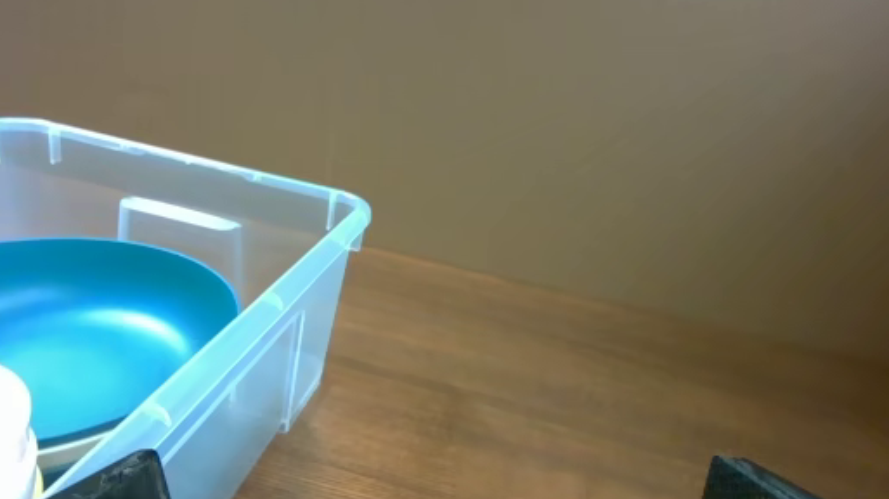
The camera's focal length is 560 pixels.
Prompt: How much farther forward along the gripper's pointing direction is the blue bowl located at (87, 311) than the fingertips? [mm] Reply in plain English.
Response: 255 millimeters forward.

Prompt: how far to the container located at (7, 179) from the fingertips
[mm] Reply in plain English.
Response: Roughly 439 millimeters.

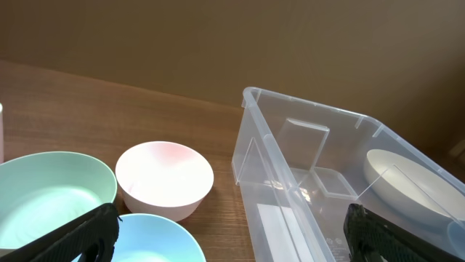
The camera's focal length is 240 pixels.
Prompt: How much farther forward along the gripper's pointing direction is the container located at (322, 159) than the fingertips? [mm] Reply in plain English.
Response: 337 millimeters forward.

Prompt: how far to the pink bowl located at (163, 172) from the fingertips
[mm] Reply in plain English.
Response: Roughly 270 millimeters.

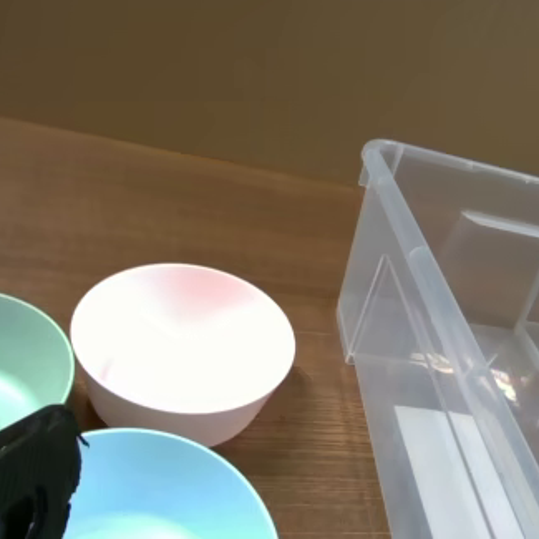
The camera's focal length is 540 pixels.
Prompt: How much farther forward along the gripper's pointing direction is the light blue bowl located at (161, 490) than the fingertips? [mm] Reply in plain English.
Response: 95 millimeters forward.

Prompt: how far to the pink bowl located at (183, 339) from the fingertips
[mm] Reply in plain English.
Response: Roughly 269 millimeters.

